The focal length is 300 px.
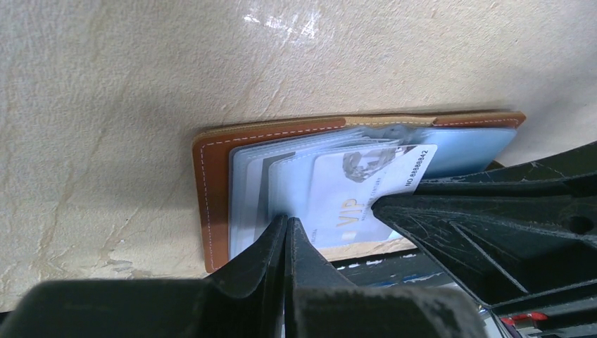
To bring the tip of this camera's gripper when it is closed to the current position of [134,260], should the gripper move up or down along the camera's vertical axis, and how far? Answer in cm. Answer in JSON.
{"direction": "down", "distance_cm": 2.0}

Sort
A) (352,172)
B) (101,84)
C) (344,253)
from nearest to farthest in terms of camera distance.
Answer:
1. (101,84)
2. (352,172)
3. (344,253)

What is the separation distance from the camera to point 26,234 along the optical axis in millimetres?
112

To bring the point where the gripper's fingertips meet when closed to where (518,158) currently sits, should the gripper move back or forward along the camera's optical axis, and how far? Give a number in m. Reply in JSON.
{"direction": "forward", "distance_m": 0.059}

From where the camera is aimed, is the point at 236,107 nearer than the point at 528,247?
Yes

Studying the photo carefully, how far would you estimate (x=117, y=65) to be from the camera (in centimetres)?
7.7

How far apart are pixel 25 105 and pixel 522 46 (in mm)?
172

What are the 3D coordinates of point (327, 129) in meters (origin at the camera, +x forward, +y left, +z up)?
(0.116, -0.009, 0.016)

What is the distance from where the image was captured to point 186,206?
13.1cm

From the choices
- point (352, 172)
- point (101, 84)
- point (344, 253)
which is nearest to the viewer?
point (101, 84)

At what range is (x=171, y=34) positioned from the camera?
3.00 inches

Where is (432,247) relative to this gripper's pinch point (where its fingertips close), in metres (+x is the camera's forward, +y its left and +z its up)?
(0.011, -0.076, -0.016)

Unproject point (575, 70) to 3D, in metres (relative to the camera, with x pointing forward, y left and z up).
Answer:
(0.149, -0.135, 0.050)

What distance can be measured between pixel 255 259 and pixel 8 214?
88 mm

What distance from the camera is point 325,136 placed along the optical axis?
0.117 metres

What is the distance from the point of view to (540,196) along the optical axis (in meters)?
0.133

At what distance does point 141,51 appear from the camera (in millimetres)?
77

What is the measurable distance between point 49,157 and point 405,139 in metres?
0.129

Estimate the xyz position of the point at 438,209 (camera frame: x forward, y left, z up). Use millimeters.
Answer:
(143, -64, -18)

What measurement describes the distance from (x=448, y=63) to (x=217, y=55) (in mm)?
86

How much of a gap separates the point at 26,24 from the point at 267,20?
2.12 inches

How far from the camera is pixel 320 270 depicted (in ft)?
0.268

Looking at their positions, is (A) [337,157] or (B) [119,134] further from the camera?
(A) [337,157]

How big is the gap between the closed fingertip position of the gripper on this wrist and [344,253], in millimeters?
105

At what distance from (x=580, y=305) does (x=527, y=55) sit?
4.34 inches

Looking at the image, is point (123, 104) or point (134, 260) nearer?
point (123, 104)

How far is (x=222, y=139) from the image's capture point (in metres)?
0.103
